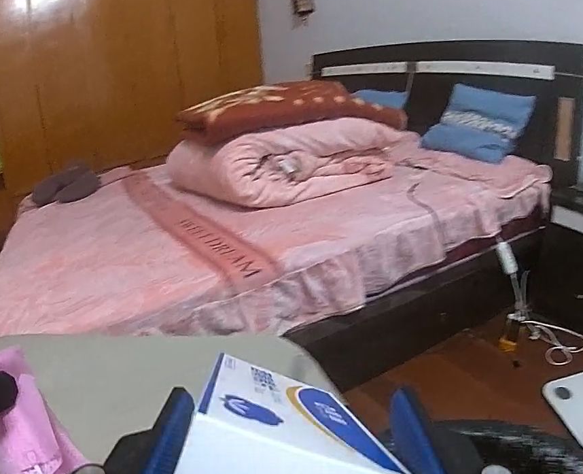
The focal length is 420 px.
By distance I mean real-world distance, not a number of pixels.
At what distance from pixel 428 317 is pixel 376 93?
1.458m

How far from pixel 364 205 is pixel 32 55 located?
2.864 metres

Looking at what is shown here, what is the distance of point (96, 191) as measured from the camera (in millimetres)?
1828

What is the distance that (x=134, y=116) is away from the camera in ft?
10.126

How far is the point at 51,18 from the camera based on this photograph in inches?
98.15

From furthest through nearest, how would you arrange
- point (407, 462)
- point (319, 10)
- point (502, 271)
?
point (319, 10) > point (502, 271) > point (407, 462)

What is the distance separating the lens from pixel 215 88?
3367mm

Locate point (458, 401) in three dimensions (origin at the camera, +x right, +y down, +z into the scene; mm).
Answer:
(466, 441, 1017)

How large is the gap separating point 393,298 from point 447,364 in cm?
30.1

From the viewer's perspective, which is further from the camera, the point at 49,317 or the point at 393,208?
the point at 393,208

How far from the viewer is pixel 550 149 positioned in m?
1.446

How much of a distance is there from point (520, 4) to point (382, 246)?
53.67 inches

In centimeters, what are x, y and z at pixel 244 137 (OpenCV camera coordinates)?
(-13.4, -29.1, 118.9)

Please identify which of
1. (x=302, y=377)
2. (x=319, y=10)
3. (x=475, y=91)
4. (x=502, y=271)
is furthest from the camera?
(x=319, y=10)

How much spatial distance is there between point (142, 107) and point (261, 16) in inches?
50.63

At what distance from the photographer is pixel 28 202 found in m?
1.786

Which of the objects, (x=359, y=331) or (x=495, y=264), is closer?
(x=359, y=331)

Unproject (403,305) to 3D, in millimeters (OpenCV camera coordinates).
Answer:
(313, 184, 1118)

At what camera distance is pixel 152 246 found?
1.053 m

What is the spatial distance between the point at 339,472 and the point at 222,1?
3753mm

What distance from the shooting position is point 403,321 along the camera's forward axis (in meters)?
1.139

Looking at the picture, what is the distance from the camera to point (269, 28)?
324.6 cm

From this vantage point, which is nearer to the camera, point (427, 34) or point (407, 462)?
point (407, 462)
